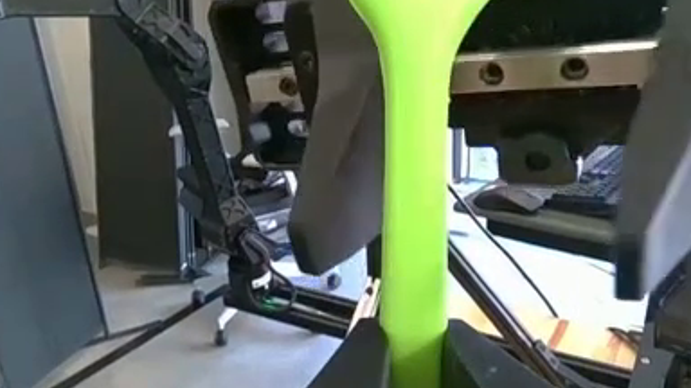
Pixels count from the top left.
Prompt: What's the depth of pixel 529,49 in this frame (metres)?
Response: ~0.153 m

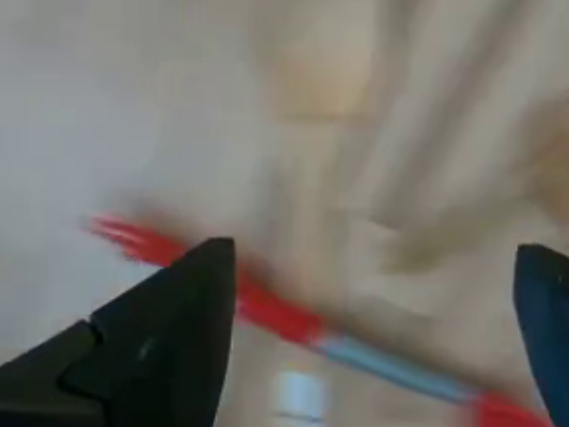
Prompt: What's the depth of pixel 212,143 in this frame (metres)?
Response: ~0.314 m

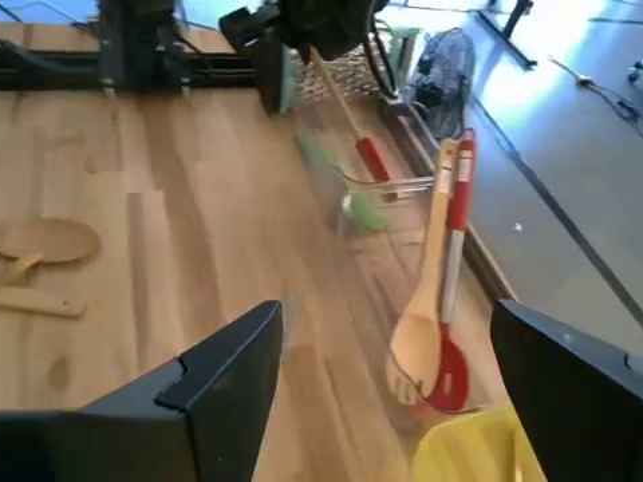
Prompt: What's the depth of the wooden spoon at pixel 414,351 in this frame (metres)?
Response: ~0.440 m

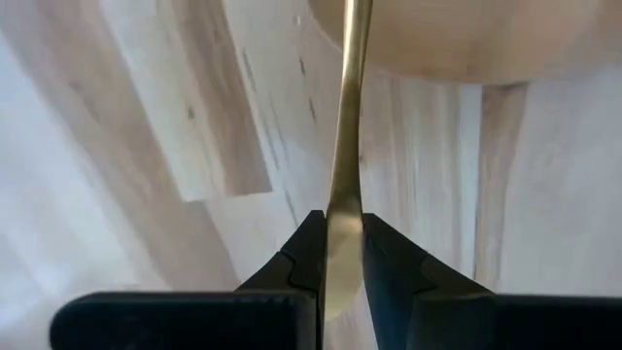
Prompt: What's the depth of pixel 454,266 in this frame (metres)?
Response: ~0.155 m

